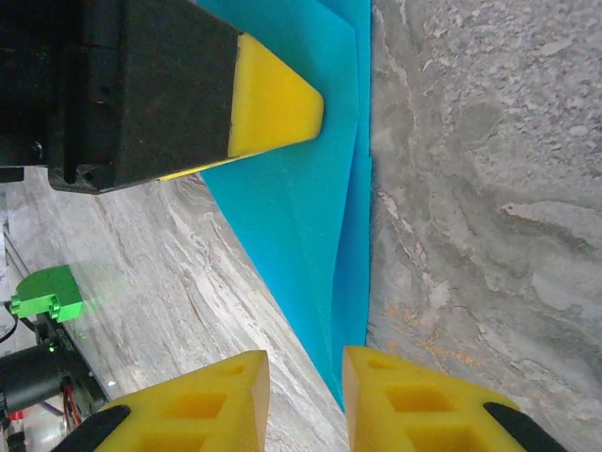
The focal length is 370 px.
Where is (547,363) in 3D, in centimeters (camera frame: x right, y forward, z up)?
(6.6, 9.7, -3.6)

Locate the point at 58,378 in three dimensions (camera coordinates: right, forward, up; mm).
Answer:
(-275, 410, -171)

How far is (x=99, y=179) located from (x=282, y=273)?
80 millimetres

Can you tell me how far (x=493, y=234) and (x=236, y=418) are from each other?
8.2 cm

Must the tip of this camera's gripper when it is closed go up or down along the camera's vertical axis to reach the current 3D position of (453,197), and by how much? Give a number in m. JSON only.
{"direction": "up", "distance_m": 0.044}

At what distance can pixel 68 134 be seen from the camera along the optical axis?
107 mm

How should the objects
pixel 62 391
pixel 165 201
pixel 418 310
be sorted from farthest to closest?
pixel 62 391 → pixel 165 201 → pixel 418 310

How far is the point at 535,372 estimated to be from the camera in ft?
0.326

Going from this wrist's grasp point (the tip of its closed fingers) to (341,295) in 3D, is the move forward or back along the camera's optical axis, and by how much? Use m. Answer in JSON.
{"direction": "forward", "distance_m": 0.045}

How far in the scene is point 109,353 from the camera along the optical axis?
33.8cm

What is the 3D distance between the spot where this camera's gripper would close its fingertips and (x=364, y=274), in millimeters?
47

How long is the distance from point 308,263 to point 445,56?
0.087 metres

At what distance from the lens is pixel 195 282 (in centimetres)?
21.4

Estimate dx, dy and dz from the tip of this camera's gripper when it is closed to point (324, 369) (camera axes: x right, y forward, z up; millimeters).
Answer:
(8, 58, -24)

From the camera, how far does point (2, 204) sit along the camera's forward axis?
556mm

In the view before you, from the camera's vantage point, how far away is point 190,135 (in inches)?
4.15

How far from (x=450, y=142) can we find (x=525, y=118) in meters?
0.020

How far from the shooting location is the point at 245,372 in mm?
77

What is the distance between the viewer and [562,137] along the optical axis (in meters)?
0.088

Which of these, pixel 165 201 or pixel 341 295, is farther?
pixel 165 201

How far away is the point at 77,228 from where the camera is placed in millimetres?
344

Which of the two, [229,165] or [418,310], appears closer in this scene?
[418,310]

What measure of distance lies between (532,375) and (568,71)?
7.9 cm

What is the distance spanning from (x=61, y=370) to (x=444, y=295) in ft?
1.497

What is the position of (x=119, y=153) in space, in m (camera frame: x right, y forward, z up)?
(-0.052, 0.105, 0.021)

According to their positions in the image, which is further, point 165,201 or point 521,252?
point 165,201

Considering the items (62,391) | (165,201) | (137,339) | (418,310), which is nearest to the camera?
(418,310)
